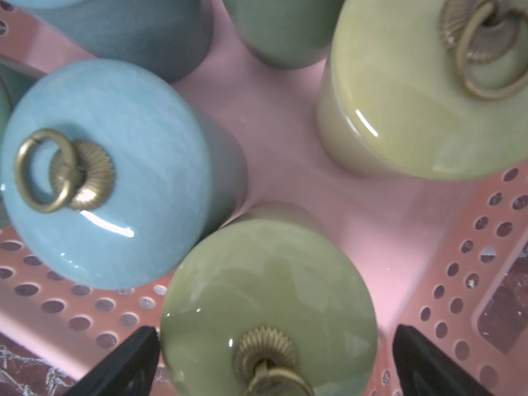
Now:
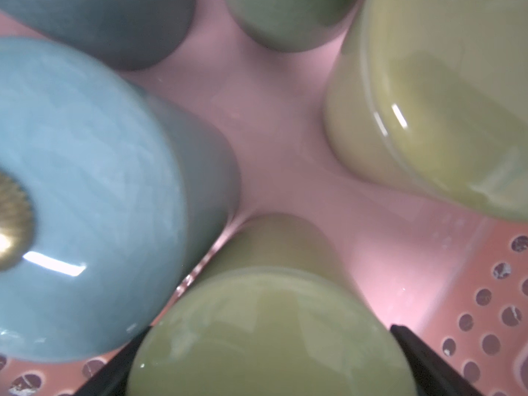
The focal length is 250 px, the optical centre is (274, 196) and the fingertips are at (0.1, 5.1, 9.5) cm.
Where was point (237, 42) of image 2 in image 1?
[245, 62]
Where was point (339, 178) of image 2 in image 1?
[332, 176]
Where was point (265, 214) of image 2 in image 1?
[268, 202]
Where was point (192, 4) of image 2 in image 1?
[210, 33]
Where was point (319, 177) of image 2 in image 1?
[315, 174]
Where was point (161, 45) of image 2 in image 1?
[187, 64]
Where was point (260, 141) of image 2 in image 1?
[264, 143]
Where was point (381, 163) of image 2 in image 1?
[359, 157]
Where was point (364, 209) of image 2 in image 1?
[354, 203]
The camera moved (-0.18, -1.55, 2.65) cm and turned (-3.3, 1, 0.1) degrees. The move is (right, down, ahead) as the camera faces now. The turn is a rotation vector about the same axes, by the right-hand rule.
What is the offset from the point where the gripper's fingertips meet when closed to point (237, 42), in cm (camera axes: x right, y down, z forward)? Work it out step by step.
Match in image 1: (245, 62)
Lens distortion: small
With the camera's turn undone = (245, 62) rotated by (3.3, -1, -0.1) degrees = (239, 43)
Parallax in x = 239 - 237 = 2 px, too small to triangulate
Estimated depth ≈ 13.6 cm
Right of the camera ≈ -2.0 cm
Down from the camera ≈ -7.8 cm
From the fingertips = (right, down, depth) - fingertips = (-2.0, -7.8, 13.6) - (0.1, 5.1, 9.5) = (-2.1, -12.9, 4.1) cm
Is that point where the fingertips would close? no
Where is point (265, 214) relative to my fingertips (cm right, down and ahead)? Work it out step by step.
Match in image 1: (268, 202)
Lens distortion: small
With the camera's turn undone = (268, 202) rotated by (3.3, -1, -0.1) degrees = (264, 188)
Parallax in y = 188 - 214 = -26 px
Pixels from centre = 188 - 196 = -8 px
Depth = (focal length * move down - pixels from centre * move ahead) / parallax = (250 * (-1.55) - (-8) * 2.65) / (-26) = (-387.5 - (-21.2)) / (-26) = -366.3 / (-26) = 14.1 cm
Right of the camera = (x - centre x) * depth / focal length = (265 - 274) * 14.1 / 250 = -0.5 cm
Down from the camera = (y - centre y) * depth / focal length = (214 - 196) * 14.1 / 250 = 1.0 cm
From the fingertips = (right, down, depth) - fingertips = (-0.5, 1.0, 14.1) - (0.1, 5.1, 9.5) = (-0.6, -4.1, 4.6) cm
Is that point where the fingertips would close? no
